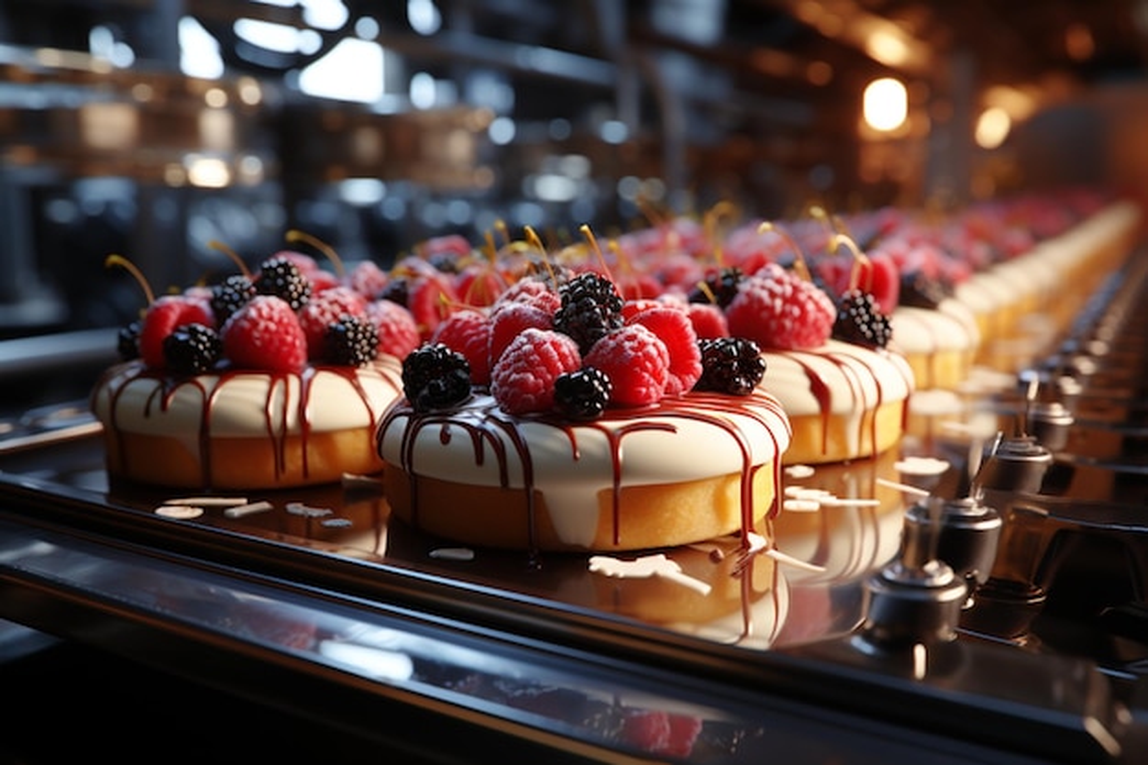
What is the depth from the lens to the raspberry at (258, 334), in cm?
41.0
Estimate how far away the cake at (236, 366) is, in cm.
40.9
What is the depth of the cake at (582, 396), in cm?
35.2
